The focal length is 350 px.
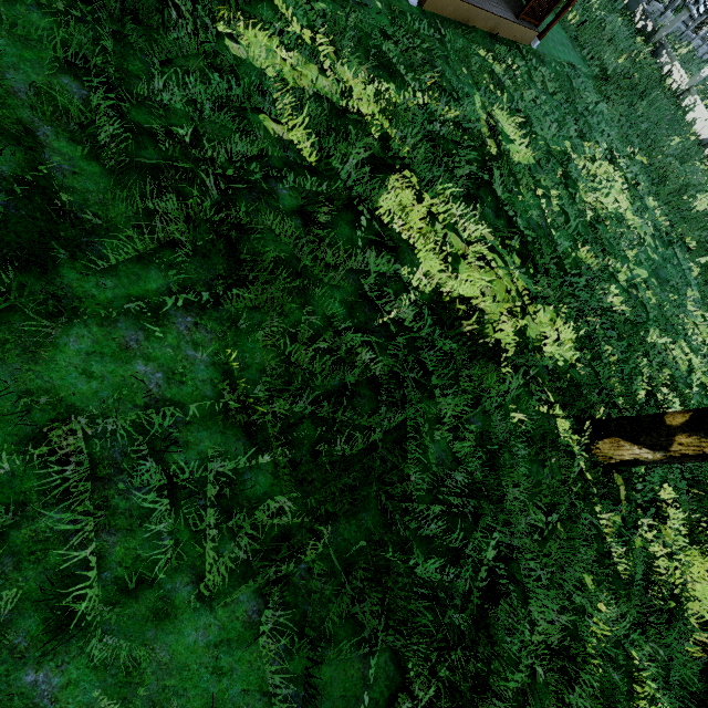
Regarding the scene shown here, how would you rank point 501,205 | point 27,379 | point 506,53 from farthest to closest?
point 506,53, point 501,205, point 27,379

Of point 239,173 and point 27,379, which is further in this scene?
point 239,173

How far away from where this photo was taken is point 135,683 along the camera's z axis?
2490 millimetres

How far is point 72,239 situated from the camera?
121 inches

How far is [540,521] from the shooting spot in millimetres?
4773

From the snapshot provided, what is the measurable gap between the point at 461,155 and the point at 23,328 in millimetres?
7180

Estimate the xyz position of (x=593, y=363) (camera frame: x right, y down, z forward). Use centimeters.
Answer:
(472, 19, 697)

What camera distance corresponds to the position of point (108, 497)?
2715 mm

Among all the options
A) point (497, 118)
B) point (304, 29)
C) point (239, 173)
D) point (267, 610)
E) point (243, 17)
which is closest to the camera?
point (267, 610)

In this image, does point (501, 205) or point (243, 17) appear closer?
point (243, 17)

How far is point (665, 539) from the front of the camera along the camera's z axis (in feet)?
21.1

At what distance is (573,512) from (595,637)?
1540 millimetres

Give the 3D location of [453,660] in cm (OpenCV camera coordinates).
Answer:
(104, 322, 372)

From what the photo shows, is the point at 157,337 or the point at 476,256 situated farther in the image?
the point at 476,256

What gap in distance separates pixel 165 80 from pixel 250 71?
1163mm

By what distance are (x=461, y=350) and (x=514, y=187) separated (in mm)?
4659

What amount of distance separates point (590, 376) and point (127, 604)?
24.7ft

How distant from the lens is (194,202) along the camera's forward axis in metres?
3.62

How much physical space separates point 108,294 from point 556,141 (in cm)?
1130

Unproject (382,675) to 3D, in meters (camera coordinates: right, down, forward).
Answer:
(0.26, 3.02, 3.32)

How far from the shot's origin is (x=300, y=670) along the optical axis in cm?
301

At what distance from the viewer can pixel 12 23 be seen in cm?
340

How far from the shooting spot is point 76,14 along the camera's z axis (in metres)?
3.74
